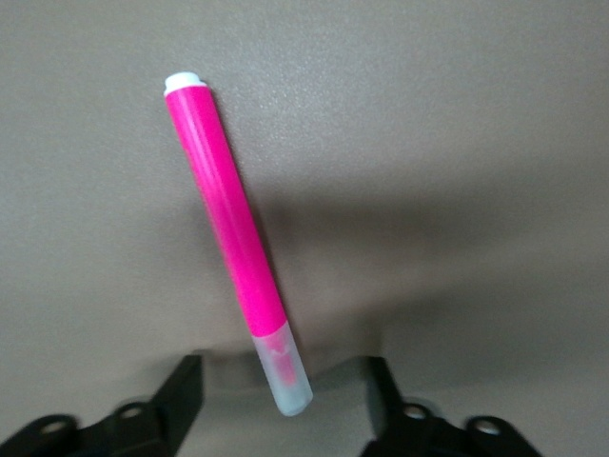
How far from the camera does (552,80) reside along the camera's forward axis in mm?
127

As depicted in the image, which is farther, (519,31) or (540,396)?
(540,396)

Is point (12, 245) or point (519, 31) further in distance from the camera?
point (12, 245)

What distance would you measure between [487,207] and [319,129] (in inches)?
2.73

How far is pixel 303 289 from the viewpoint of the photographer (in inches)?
5.85

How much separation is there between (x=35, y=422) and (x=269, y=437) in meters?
0.096

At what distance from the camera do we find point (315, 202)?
140mm

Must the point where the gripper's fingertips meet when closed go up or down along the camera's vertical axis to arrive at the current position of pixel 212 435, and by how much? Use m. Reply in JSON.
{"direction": "down", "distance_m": 0.030}

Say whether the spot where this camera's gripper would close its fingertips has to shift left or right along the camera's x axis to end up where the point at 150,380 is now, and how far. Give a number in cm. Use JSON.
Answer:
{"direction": "left", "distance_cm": 5.8}

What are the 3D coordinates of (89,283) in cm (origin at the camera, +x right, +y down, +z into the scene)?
(-9.0, 2.1, 15.1)

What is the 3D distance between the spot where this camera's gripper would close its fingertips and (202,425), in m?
0.045

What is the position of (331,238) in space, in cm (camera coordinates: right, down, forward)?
(0.9, 0.2, 14.3)

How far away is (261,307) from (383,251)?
0.169 ft

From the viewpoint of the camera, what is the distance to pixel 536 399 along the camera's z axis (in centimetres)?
15.6

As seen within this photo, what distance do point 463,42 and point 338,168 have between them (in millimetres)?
60

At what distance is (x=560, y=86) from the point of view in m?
0.127

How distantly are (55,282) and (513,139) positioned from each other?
0.615 ft

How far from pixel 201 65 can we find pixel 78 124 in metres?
0.052

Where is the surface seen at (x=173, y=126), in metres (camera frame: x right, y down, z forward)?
(-0.049, -0.039, 0.136)

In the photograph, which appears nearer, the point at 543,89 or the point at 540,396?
the point at 543,89

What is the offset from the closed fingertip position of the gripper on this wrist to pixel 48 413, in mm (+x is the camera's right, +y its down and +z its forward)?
(-107, 20, 2)

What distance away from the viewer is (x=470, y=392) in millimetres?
156

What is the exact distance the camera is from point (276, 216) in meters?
0.142

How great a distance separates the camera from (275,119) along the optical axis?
0.438 feet

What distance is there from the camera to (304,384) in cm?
15.0
